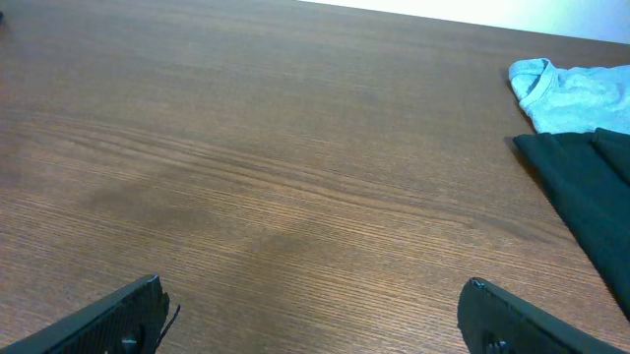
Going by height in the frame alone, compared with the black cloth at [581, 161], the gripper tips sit lower.
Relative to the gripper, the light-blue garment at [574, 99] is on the right.
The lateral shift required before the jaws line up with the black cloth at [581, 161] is 25.3 cm to the right.
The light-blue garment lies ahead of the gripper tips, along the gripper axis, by 30.8 cm.
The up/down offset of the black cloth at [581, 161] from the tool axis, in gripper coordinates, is 4.1 cm down.
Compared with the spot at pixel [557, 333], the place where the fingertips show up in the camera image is higher.
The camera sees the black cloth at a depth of 29.9 cm.
